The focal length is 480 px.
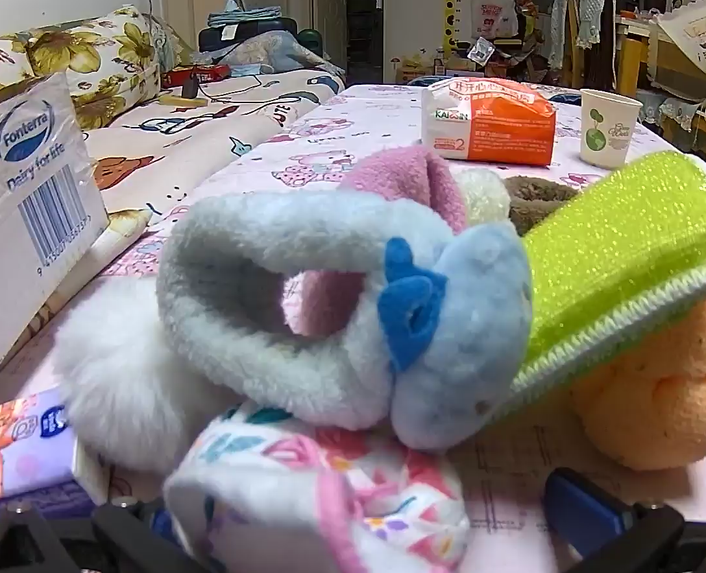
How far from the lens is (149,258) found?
262 mm

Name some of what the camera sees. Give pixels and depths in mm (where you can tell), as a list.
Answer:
- white floral cloth pouch (321,490)
- orange towel (671,386): 107 mm
- pale blue plush slipper (328,321)
- green scrub cloth (632,250): 98 mm
- white fur ball (120,386): 112 mm
- small tissue pack (10,457): 110 mm

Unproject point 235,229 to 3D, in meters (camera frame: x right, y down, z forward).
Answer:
(-0.026, -0.013, 0.108)

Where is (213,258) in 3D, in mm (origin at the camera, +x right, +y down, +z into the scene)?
(-34, -7, 116)

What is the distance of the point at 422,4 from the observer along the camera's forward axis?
3.27m

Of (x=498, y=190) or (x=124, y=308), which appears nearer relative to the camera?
(x=124, y=308)

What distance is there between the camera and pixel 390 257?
0.09m

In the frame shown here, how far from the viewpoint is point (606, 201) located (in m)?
0.13

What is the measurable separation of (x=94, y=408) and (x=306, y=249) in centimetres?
7.1

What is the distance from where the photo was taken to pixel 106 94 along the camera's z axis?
1093mm

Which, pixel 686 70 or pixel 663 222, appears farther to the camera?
pixel 686 70

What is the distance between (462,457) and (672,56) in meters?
2.00

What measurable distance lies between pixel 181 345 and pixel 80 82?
1.25m

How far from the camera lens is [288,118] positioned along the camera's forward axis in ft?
3.55

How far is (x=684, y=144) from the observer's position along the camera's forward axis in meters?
1.65

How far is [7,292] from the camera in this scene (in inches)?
6.25

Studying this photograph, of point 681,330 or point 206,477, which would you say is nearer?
point 206,477

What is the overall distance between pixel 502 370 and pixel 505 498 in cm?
5.7
